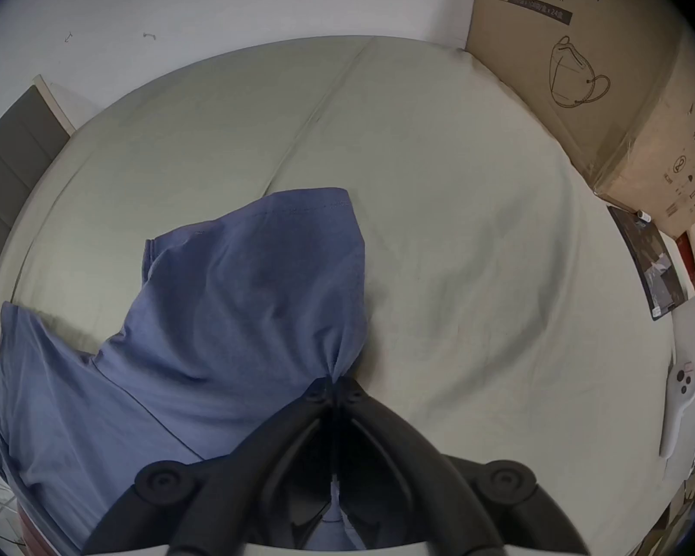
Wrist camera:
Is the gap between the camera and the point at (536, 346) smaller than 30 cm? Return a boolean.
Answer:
True
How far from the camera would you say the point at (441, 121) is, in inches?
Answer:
That's 8.9 in.
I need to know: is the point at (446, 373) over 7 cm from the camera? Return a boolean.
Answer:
True
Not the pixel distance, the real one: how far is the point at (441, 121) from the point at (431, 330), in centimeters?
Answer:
I'd say 23.2 cm.
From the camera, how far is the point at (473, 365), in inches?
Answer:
The point at (473, 365) sits about 5.0 in away.
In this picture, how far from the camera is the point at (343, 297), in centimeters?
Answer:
The camera is 13.7 cm from the point at (343, 297).
